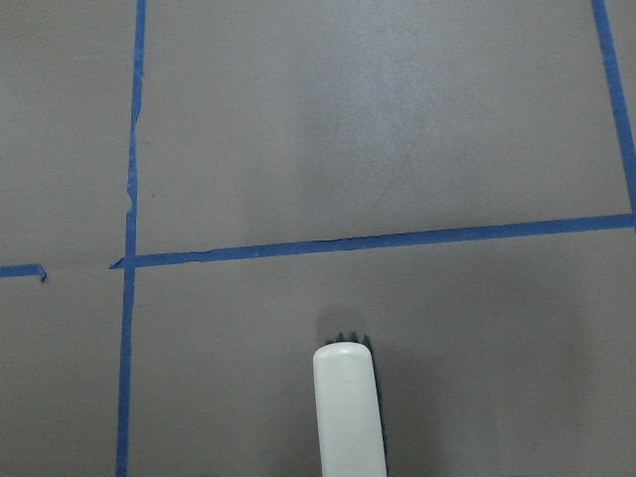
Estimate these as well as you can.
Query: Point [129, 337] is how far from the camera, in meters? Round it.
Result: Maybe 0.38 m.
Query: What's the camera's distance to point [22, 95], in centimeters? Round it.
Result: I'd say 45 cm.
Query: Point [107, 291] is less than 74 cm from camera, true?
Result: yes
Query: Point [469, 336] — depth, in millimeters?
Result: Somewhere near 337 mm.
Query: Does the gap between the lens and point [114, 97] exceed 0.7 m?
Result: no
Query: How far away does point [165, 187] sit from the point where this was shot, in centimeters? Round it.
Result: Its depth is about 40 cm.
